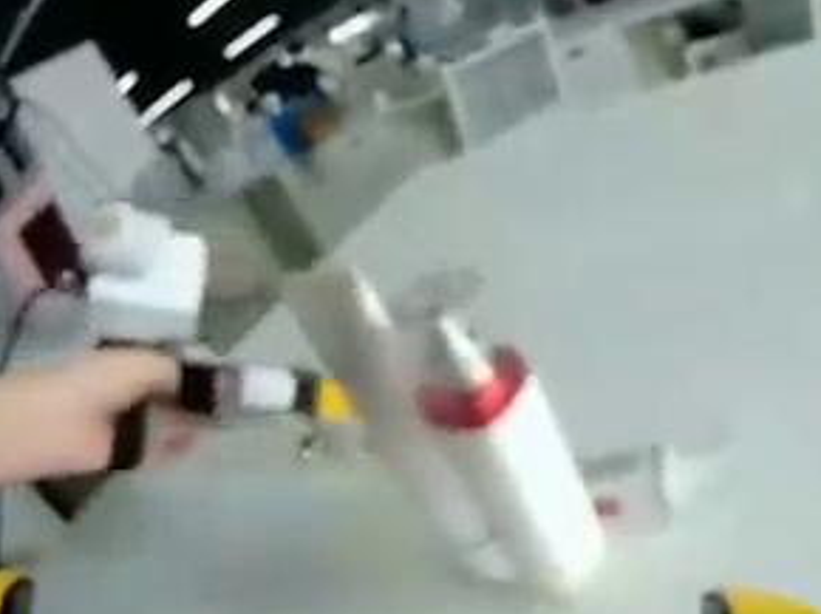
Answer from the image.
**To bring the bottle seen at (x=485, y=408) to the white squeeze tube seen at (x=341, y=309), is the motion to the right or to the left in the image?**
left

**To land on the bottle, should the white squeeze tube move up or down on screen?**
down

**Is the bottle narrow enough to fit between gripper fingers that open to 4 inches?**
Yes.

